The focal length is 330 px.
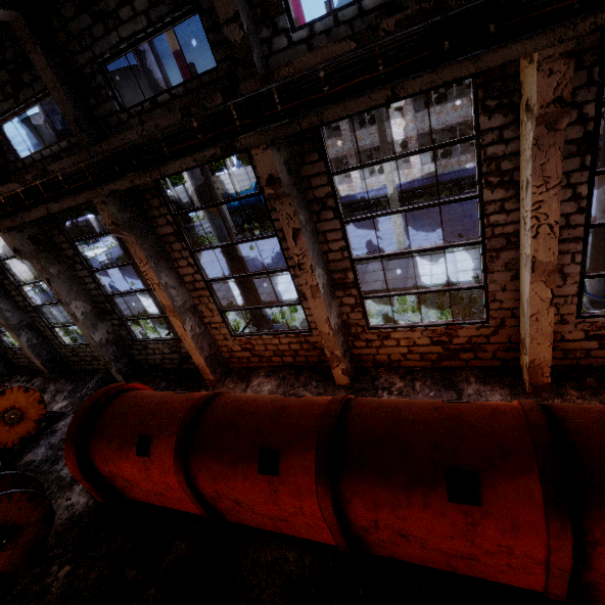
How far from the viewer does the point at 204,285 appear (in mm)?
9775

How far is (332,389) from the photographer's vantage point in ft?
29.7

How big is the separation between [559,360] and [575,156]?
14.9 ft

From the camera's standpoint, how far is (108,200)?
7.98 meters

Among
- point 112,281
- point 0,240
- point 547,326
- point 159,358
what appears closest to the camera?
point 547,326

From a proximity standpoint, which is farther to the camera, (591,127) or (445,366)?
(445,366)

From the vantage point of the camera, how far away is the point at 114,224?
8194 millimetres

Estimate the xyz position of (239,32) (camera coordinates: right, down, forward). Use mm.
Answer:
(-1076, -4639, 5521)

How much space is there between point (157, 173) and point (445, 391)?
8.32 metres

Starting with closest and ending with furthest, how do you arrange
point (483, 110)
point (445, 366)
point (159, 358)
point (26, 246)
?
point (483, 110) < point (445, 366) < point (26, 246) < point (159, 358)

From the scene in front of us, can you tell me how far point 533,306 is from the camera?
6188 millimetres

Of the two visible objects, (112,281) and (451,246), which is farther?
(112,281)

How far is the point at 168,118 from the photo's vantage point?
627cm

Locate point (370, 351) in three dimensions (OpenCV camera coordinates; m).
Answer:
(1.90, 1.35, 9.13)

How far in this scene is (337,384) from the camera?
9113 millimetres

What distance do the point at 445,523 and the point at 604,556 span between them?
170cm

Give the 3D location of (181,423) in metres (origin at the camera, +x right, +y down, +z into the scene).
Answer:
(-2.43, 2.44, 6.69)

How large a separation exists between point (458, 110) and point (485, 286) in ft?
64.3

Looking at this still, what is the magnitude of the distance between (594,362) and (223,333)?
9.74 meters

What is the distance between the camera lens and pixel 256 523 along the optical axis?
6472 mm

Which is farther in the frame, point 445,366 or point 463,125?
point 463,125

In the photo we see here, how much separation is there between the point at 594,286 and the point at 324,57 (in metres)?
7.63

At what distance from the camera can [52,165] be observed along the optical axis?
783cm
